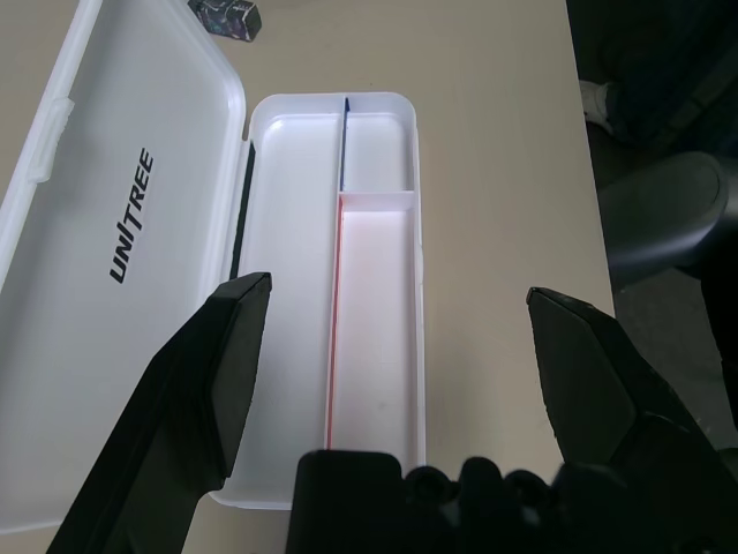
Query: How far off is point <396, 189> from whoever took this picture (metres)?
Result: about 0.227 m
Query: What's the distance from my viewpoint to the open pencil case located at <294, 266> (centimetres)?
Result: about 21.2 cm
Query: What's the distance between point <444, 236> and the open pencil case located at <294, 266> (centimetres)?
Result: about 7.2 cm
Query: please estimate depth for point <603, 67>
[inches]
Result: about 50.2 in
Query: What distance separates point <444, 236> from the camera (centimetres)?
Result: about 21.9 cm
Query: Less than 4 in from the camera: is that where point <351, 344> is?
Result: no
